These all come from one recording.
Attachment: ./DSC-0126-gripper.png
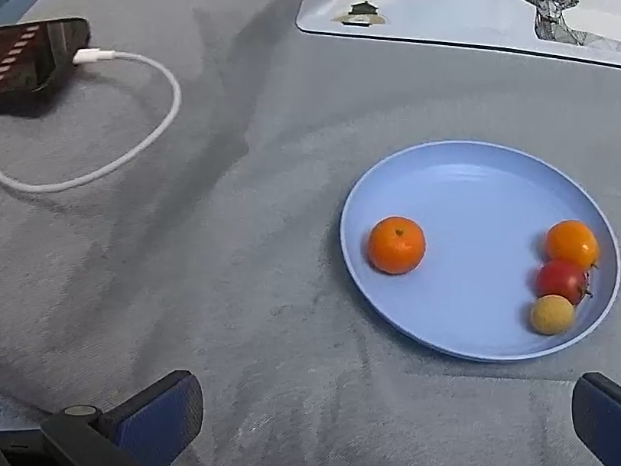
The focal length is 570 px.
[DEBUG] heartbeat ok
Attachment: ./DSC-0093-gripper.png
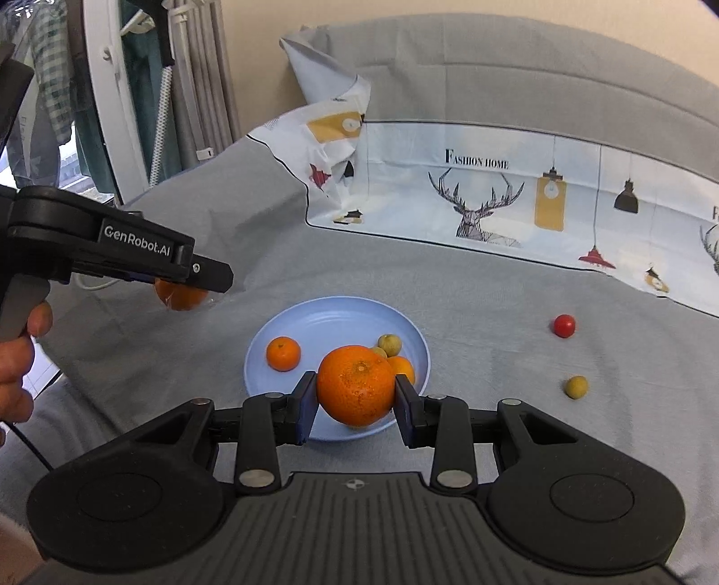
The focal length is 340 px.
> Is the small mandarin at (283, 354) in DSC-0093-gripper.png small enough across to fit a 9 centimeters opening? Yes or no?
Yes
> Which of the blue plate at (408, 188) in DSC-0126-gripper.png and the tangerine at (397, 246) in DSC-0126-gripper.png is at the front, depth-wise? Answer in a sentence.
The tangerine is nearer the lens.
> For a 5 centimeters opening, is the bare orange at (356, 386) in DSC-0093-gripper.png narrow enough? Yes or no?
Yes
